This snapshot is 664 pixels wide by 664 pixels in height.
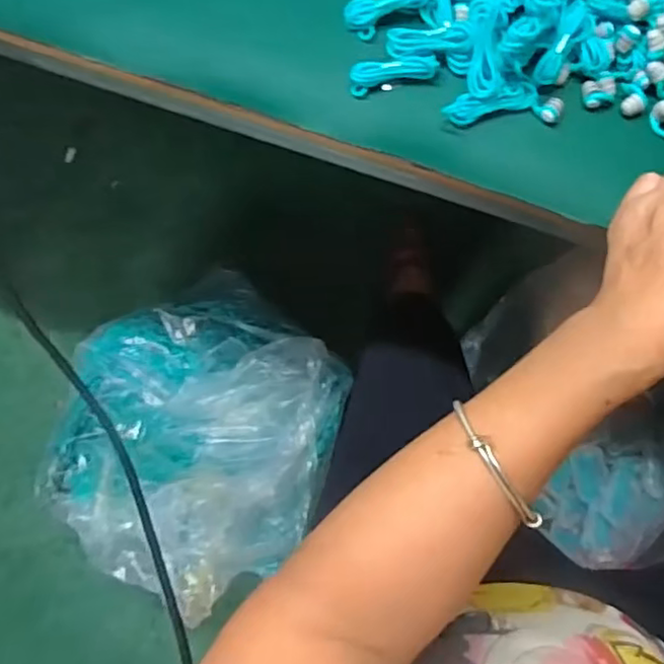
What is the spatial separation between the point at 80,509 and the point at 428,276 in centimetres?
56.6

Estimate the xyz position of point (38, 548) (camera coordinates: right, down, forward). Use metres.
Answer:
(-0.420, 0.319, 1.079)

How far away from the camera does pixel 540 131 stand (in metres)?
0.34

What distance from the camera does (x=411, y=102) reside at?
1.174ft

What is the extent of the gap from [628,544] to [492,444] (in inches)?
17.45

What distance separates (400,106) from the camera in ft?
1.17

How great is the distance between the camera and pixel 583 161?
0.34m

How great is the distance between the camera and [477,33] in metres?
0.33

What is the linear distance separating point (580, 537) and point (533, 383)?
47.5 centimetres

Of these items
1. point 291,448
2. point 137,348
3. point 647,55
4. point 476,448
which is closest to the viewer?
point 476,448

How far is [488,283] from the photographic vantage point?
3.903 feet

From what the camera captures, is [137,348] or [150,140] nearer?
[137,348]

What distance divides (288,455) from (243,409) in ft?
0.30

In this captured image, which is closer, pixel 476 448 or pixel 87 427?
pixel 476 448

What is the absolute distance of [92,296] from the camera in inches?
47.92

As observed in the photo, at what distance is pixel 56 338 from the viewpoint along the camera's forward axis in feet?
3.81

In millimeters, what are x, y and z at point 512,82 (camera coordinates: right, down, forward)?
(101, -140, 335)

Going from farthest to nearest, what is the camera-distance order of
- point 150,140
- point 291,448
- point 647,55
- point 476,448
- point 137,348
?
point 150,140
point 137,348
point 291,448
point 647,55
point 476,448

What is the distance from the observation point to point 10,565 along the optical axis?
1.07 metres

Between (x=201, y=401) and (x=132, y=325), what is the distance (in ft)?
0.52

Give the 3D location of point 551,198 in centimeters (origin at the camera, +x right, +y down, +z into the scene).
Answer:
(12.3, -7.5, 33.5)

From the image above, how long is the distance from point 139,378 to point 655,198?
0.77 meters

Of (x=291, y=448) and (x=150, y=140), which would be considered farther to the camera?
(x=150, y=140)
